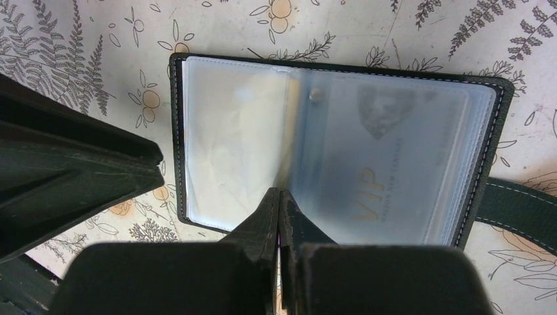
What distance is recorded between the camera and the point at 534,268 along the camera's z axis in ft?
0.420

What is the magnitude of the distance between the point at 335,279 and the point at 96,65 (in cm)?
20.6

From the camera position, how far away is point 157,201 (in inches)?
7.53

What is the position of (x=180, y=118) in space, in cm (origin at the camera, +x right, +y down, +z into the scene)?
(-5.9, -2.5, 16.5)

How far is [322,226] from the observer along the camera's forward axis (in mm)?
151

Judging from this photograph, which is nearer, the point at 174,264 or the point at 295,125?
the point at 174,264

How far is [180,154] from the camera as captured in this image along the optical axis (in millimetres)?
170

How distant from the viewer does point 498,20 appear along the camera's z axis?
0.110 m

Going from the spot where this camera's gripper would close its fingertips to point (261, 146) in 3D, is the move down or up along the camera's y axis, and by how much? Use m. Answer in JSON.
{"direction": "up", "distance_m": 0.026}

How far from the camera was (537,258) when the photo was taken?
0.127 m

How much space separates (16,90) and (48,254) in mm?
190

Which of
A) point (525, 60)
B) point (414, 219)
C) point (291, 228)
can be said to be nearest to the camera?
point (291, 228)

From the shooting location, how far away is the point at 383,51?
12.5 cm

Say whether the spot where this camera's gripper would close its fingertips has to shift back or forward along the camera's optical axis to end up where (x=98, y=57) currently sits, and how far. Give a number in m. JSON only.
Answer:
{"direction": "forward", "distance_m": 0.027}

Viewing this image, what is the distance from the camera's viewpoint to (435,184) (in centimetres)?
13.0

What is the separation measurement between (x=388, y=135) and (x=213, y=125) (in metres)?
0.091

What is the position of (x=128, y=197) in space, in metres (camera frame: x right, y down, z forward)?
(-0.076, 0.019, 0.141)

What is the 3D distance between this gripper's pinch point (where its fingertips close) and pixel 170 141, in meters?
0.078

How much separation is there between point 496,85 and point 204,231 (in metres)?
0.173

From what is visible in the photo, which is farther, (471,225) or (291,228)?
(471,225)

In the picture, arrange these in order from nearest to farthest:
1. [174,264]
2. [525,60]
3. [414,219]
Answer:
[174,264] < [525,60] < [414,219]

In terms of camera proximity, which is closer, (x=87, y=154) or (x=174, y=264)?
(x=174, y=264)

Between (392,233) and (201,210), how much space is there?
0.362ft

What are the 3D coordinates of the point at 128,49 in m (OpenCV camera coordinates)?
(-0.091, -0.066, 0.168)

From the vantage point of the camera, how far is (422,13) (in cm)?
11.7

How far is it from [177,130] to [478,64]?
154 millimetres

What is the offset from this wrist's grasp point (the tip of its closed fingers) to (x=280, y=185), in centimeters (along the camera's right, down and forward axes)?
(0.1, -0.5, 0.3)
